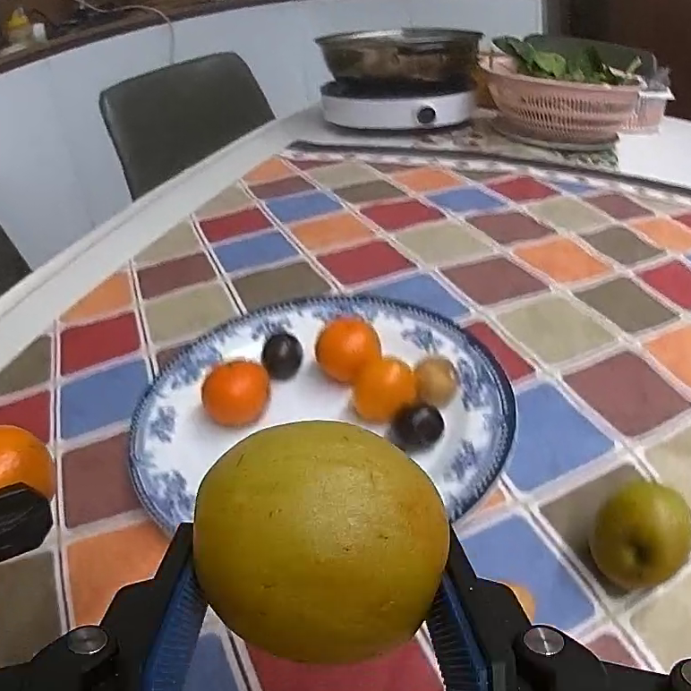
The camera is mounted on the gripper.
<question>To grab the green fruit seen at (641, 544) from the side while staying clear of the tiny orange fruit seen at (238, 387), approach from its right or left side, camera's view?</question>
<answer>right</answer>
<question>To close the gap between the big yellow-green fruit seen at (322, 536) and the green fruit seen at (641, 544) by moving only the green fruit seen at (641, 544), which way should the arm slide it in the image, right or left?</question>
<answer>left</answer>
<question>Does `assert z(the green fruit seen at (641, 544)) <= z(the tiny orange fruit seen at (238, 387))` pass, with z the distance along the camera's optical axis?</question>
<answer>yes</answer>
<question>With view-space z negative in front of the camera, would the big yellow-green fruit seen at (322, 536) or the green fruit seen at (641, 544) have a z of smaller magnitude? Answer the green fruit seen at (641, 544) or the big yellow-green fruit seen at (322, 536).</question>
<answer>the big yellow-green fruit</answer>
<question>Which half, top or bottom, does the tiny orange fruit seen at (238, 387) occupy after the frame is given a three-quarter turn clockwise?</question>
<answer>bottom</answer>
